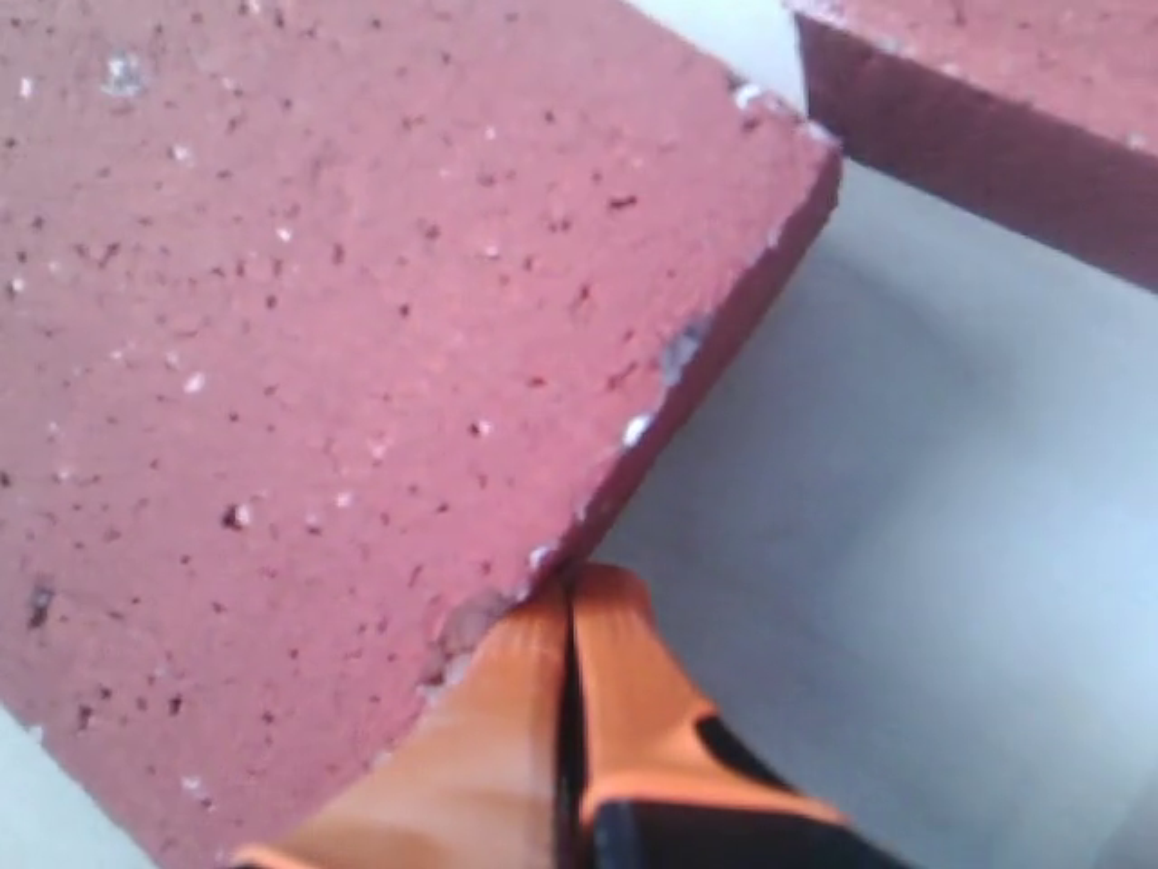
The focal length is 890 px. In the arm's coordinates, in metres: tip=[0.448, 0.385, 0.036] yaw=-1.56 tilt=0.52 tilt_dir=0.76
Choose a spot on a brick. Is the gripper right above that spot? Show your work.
Brick: pixel (371, 276)
Spot straight below the gripper: (661, 575)
Gap right in the picture ≈ -0.021 m
Gap up in the picture ≈ 0.046 m
Picture right, in the arm's axes = (cos(yaw), sin(yaw)) = (cos(-1.56), sin(-1.56)) = (0.011, -1.000)
Picture up, in the arm's axes = (-sin(yaw), cos(yaw)) = (1.000, 0.011)
Move = gap right * picture right + gap up * picture up = -0.021 * (0.011, -1.000) + 0.046 * (1.000, 0.011) = (0.046, 0.022) m
Goal = tip + move = (0.448, 0.385) + (0.046, 0.022) = (0.494, 0.407) m
Length of the move = sqrt(0.046^2 + 0.022^2) = 0.051 m
Lined up (within 0.02 m)? 0.051 >= 0.02, so no
